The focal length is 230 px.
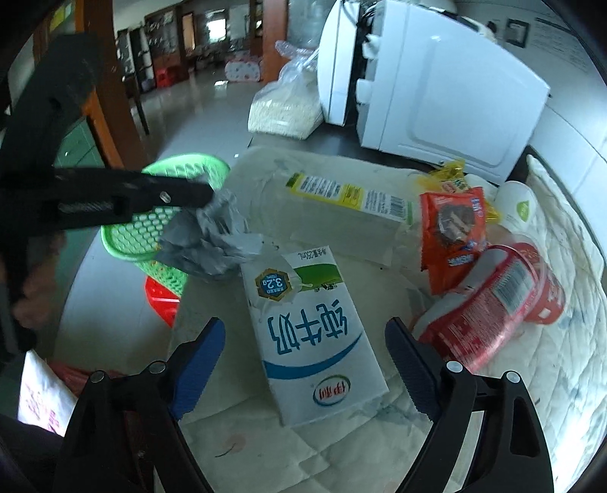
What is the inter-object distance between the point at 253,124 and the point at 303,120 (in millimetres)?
94

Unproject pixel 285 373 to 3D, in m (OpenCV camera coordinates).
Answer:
(-0.010, 0.062, 0.115)

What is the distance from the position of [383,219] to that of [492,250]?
0.305 feet

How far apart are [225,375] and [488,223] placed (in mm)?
296

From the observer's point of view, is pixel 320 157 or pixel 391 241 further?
pixel 320 157

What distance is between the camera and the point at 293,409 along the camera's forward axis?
10.4cm

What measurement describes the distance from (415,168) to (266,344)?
33.2 cm

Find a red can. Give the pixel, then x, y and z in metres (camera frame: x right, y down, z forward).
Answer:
(478, 322), at (0.108, 0.040, 0.109)

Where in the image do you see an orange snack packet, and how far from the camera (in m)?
[452,235], 0.162 m

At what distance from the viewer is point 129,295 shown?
3.098ft

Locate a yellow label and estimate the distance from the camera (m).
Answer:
(342, 197), 0.175 m

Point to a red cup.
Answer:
[539, 284]

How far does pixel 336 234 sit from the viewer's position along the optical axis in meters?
0.192

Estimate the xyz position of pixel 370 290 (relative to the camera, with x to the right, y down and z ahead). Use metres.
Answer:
(0.058, 0.027, 0.192)

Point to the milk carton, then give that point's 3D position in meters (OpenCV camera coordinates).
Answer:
(315,341), at (0.007, 0.047, 0.126)

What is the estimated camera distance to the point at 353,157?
0.312 metres

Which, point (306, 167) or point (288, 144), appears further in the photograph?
point (288, 144)

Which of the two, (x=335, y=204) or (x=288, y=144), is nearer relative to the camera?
(x=335, y=204)

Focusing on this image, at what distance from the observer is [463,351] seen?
0.106 metres

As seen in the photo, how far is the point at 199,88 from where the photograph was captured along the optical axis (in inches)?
112.15

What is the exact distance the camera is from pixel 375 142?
11.85 inches

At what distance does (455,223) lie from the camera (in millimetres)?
161
